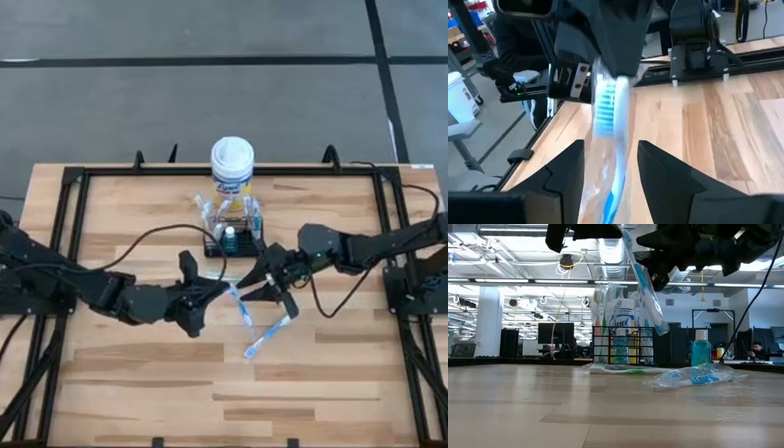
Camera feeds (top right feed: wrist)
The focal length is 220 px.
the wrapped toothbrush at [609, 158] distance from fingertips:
0.6cm.
